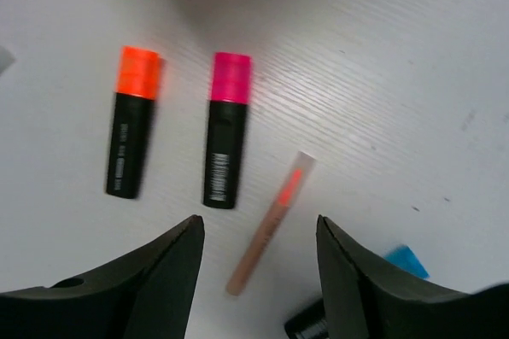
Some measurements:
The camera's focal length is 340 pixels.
If the orange-capped highlighter at (141, 64) were pushed directly away from the centre of the photo, which way would it move in the image, right or left? Answer: Left
Which way in the image should the pink-capped highlighter at (231, 87) be dragged so it ends up nearer the orange-capped highlighter at (141, 64), right or left? Answer: Left
